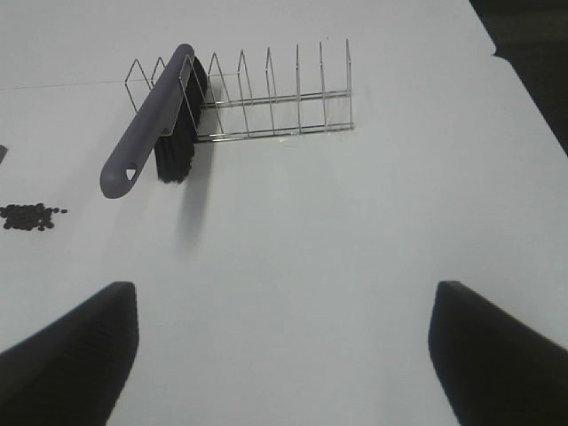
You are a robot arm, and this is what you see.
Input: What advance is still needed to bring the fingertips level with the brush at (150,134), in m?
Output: 0.374 m from the fingertips.
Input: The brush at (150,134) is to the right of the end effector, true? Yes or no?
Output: No.
